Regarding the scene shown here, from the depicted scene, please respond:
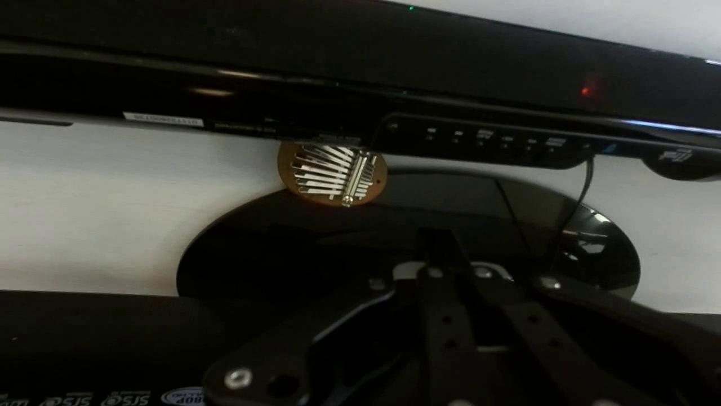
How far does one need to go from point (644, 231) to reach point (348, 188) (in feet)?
0.917

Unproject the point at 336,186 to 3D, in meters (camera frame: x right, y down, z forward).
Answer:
(-0.016, -0.012, 0.254)

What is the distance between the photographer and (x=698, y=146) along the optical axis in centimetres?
21.7

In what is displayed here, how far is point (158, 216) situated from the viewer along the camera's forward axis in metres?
0.278

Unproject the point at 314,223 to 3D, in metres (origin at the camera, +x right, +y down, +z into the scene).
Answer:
(-0.035, 0.012, 0.290)

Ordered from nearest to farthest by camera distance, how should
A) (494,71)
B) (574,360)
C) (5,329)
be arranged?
(574,360), (494,71), (5,329)

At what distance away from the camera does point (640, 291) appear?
1.334ft

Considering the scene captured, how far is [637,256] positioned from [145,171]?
403 millimetres

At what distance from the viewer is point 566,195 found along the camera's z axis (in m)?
0.326

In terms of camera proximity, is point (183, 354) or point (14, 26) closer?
point (14, 26)

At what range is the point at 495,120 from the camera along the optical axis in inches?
7.38

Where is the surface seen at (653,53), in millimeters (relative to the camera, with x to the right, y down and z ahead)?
(162, -85, 230)

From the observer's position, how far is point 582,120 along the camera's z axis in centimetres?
19.7

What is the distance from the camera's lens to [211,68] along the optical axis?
15.8 centimetres

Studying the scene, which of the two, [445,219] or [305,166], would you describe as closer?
[305,166]

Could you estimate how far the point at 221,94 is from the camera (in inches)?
6.41

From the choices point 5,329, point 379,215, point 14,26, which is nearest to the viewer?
point 14,26

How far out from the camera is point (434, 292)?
0.381 feet

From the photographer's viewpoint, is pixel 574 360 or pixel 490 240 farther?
pixel 490 240

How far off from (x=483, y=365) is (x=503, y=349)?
0.042 ft

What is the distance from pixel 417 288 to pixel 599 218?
0.928 ft

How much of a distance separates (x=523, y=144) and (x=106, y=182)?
0.246 metres

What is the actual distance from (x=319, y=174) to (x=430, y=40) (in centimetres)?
10.0
